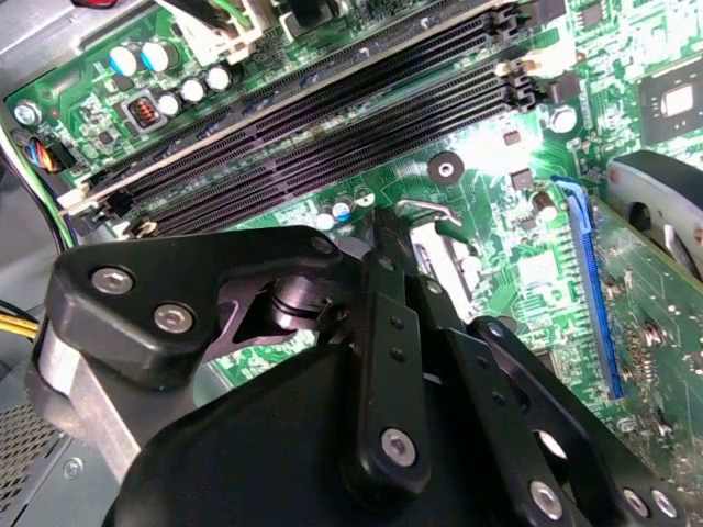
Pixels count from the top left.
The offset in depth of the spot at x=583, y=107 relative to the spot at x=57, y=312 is 0.066 metres.
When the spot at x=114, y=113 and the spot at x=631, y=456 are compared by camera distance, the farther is the spot at x=114, y=113.
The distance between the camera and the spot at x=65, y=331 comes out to 0.069 metres.
